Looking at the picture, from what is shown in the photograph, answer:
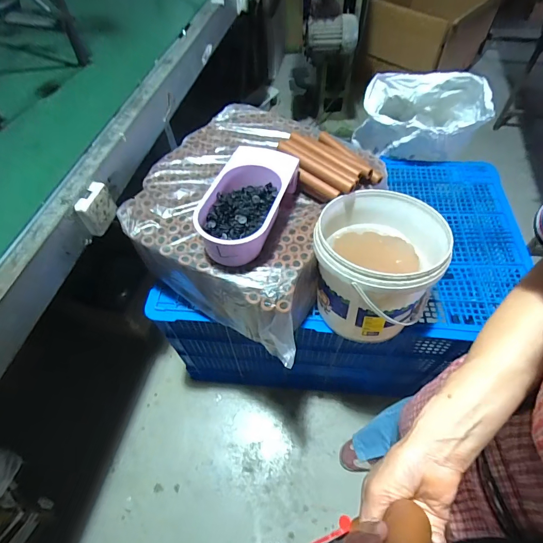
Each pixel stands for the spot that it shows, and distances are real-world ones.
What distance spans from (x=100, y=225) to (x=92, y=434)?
2.671ft

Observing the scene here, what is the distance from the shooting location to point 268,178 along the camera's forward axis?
0.750 meters

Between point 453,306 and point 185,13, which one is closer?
point 453,306

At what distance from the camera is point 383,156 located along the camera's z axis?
1.194 m

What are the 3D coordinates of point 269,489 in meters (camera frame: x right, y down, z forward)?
(-0.006, 0.703, 1.105)

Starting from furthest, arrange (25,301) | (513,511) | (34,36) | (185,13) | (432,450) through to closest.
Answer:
(185,13) → (34,36) → (25,301) → (513,511) → (432,450)

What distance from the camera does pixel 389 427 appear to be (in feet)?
3.264

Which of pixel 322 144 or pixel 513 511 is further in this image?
pixel 322 144

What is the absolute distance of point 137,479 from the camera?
113.5cm

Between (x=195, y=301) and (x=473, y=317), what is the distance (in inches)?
26.76

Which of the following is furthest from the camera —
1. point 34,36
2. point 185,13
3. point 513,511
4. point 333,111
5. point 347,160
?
point 333,111

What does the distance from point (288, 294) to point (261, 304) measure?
5.5cm

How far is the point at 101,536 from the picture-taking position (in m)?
1.060

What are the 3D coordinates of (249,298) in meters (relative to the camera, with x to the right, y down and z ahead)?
(-0.043, 0.052, 0.659)

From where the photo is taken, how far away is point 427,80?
1145mm

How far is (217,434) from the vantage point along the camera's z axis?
1196mm

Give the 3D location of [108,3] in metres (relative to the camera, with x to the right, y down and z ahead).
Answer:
(-0.671, -1.102, 1.412)

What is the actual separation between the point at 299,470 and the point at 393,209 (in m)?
0.891

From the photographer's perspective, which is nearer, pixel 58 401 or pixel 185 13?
pixel 58 401

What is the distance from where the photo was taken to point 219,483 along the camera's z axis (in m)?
1.109

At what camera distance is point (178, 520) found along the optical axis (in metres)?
1.074

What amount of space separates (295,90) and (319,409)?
6.849ft

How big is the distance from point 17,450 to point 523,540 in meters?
1.269
